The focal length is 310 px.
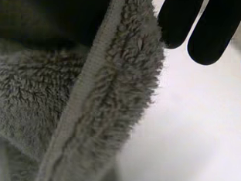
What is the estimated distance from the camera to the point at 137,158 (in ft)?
0.917

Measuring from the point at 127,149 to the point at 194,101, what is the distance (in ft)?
0.488

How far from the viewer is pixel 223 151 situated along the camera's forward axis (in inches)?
13.61

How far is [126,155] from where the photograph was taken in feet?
0.903

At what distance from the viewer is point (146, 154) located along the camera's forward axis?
28.7cm

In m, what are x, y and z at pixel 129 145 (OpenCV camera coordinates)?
(0.010, 0.051, 0.285)

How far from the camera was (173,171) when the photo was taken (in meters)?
0.288

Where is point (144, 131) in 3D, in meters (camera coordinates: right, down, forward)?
(0.024, 0.041, 0.308)

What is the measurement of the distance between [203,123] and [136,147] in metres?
0.119

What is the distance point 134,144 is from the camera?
0.950 ft

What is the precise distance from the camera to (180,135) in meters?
0.330

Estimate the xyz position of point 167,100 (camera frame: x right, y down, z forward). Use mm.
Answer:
(58, 12, 366)

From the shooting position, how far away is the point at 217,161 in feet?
1.078

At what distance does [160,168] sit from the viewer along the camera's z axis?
28.3 cm
